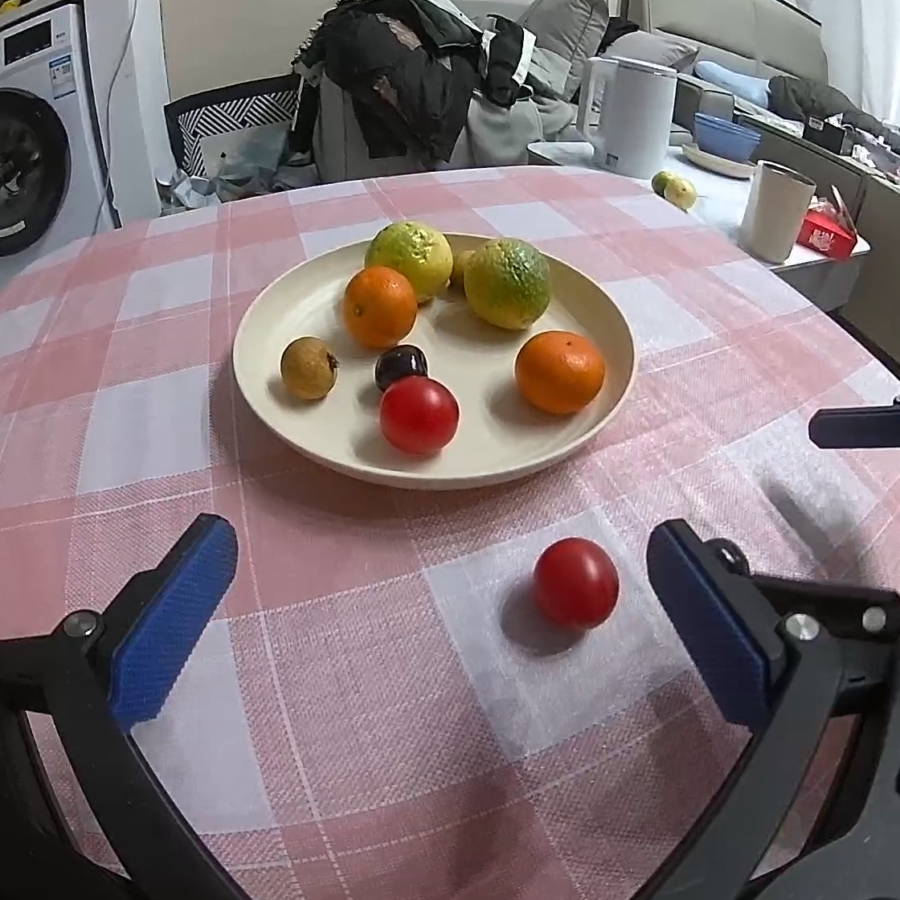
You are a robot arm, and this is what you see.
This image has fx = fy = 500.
Q: If a background remover erased everything farther away than the nearer of the small brown fruit at (309, 367) and the white kettle, would the small brown fruit at (309, 367) survive? Return JSON.
A: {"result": "yes"}
Q: With a dark bar growing down from the image's top, would the white kettle stay uncovered longer than the small brown fruit at (309, 367)? Return JSON.
A: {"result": "no"}
Q: In the picture, is moving to the white kettle from the centre a move towards or away from the right edge? Return JSON.
A: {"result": "towards"}
Q: To approach the white kettle from the side facing the small brown fruit at (309, 367), do I come in from the left or right, in the camera view? Return JSON.
A: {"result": "left"}
